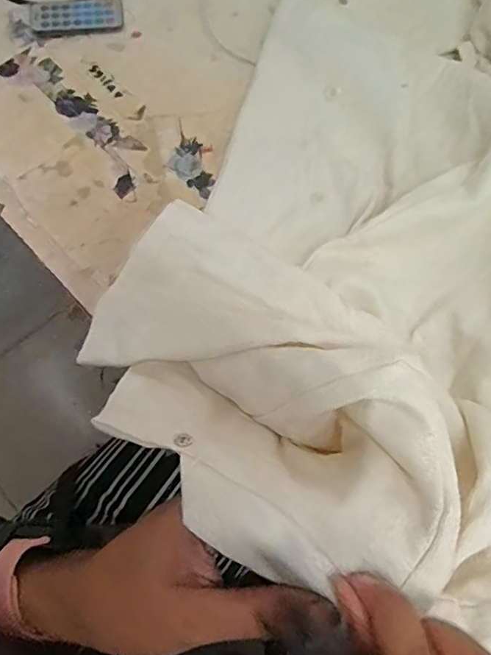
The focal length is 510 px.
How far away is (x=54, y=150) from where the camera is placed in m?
0.428

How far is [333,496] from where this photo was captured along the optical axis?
224 mm

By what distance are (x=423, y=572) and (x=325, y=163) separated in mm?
318

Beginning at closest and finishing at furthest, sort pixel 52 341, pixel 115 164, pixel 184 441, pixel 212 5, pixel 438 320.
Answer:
pixel 184 441 < pixel 438 320 < pixel 115 164 < pixel 212 5 < pixel 52 341

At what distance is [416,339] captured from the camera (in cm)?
38.2

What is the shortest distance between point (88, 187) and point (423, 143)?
28.4 cm

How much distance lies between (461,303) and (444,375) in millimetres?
54

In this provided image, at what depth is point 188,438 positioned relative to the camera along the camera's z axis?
247 millimetres

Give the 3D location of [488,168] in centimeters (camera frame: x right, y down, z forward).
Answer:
(18.0, -11.8, 38.1)

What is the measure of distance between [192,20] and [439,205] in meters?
0.303

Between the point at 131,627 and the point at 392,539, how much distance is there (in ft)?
0.385

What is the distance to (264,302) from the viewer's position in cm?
34.4

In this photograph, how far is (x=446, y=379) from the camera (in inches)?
14.71

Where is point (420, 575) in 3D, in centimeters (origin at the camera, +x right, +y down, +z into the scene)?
(7.1, 10.0, 21.1)

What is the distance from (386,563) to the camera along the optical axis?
21.0 centimetres

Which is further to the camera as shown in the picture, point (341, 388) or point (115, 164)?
point (115, 164)

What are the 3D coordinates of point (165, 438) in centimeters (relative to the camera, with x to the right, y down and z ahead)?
(-3.8, 5.3, 24.6)

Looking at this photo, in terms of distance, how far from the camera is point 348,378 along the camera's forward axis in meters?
0.247

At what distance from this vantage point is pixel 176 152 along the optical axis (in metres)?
0.435

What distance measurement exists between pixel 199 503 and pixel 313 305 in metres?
0.160

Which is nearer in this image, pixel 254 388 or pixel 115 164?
pixel 254 388

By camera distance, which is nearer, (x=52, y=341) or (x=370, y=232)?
(x=370, y=232)

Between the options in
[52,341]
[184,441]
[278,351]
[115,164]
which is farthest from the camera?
[52,341]
